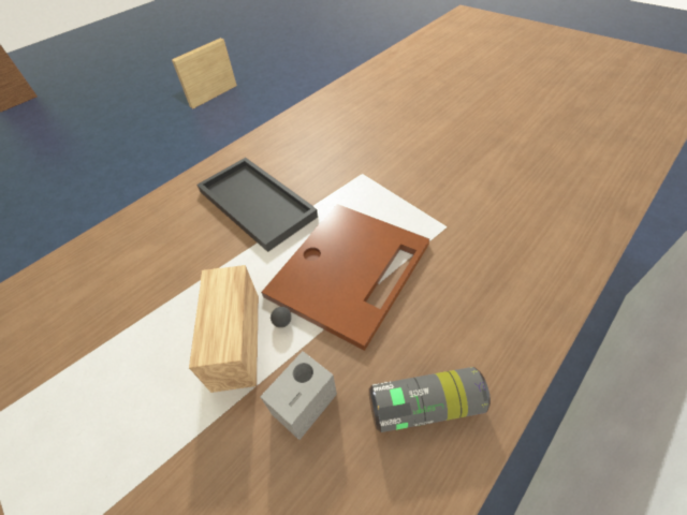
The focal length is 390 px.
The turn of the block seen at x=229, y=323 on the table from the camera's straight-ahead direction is 3°.
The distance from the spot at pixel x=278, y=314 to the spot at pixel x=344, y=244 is 0.167 metres.
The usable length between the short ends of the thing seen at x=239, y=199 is 0.207 metres.
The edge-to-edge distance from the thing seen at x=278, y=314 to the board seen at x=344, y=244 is 0.005 metres.
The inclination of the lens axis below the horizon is 51°.
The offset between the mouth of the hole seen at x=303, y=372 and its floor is 0.030 metres.
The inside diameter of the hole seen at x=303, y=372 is 0.024 metres.
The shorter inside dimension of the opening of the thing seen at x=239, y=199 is 0.099 metres.
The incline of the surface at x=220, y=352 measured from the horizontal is 0°.
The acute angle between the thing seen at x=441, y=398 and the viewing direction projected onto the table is 85°.
